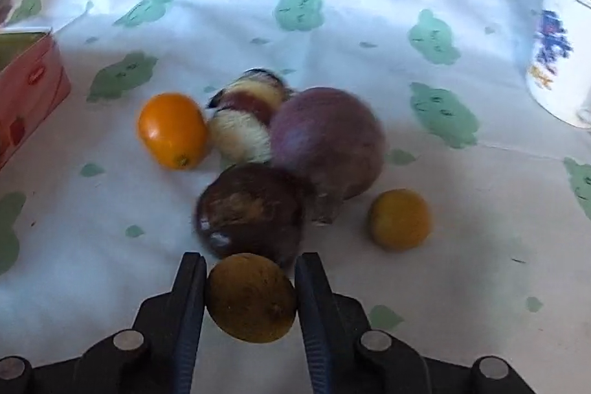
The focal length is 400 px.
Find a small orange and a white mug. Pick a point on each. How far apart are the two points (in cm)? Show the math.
Small orange: pixel (172, 126), depth ≈ 18.4 cm
White mug: pixel (582, 73), depth ≈ 19.4 cm
Offset across the image ≈ 26.8 cm
Depth offset = 19.4 − 18.4 = 1.0 cm
Straight-line distance = √(offset across the image² + depth offset²) = √(26.8² + 1.0²) = 26.8 cm
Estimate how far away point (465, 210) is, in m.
0.17
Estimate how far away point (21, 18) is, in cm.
38.7
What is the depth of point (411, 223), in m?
0.15
